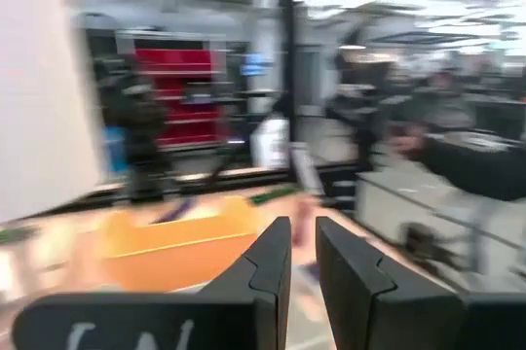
**Question:** To hide the part of the yellow bin seen at (x=166, y=257), which half of the photo should you cover, the left or right?
**Answer:** Left

**Question:** In the camera image, if the gripper moves a little to the right, is it moving away from or toward the white lamp shade seen at (x=31, y=154)?
**Answer:** Away from

**Question:** On a round trip from its current spot to the white lamp shade seen at (x=31, y=154) and back, does the gripper's return leg head left in the camera view?
**Answer:** No

